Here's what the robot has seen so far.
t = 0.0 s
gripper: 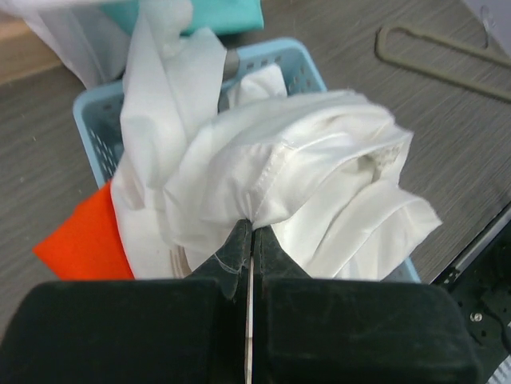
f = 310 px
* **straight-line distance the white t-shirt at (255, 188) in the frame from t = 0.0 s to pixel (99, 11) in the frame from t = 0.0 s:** 9.7 in
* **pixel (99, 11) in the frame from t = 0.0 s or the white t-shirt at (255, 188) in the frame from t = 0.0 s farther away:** Pixel (99, 11) in the frame from t = 0.0 s
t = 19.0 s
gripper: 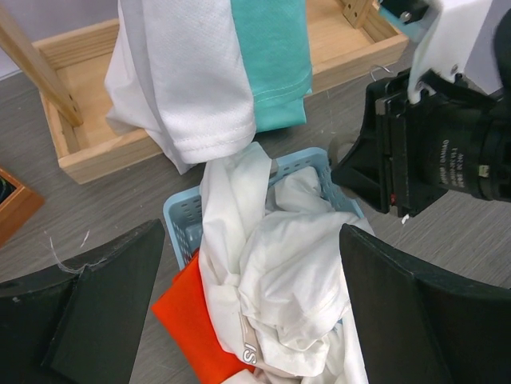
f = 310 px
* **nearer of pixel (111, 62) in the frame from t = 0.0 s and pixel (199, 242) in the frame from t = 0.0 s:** Pixel (199, 242) in the frame from t = 0.0 s
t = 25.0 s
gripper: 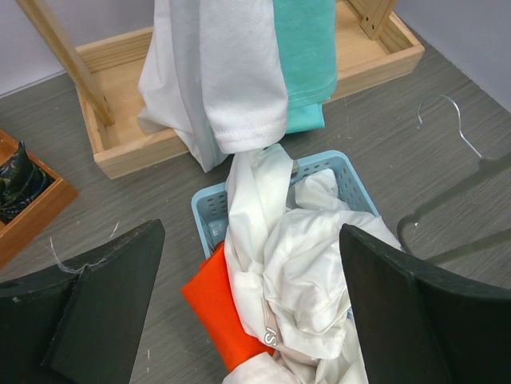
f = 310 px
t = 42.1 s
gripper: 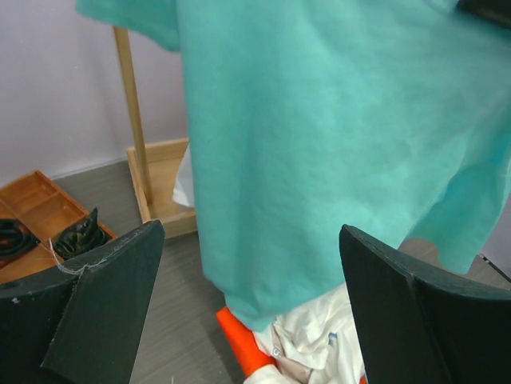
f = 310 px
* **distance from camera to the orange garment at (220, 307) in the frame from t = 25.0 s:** 12.1 in
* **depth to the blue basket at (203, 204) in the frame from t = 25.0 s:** 15.6 in
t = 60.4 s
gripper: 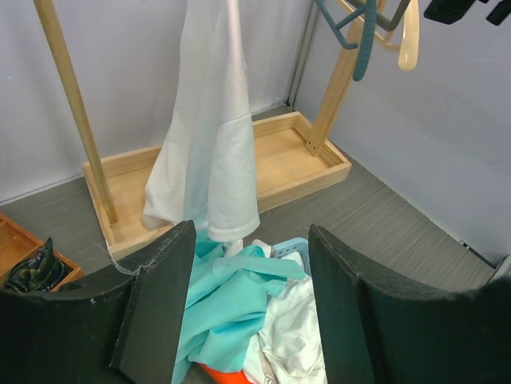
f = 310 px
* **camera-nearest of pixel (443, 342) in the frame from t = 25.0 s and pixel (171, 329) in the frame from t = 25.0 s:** Pixel (443, 342) in the frame from t = 25.0 s
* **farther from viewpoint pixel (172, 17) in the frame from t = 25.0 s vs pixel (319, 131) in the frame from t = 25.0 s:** Pixel (319, 131) in the frame from t = 25.0 s
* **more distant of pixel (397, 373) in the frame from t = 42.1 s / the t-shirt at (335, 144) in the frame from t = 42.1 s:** The t-shirt at (335, 144) in the frame from t = 42.1 s
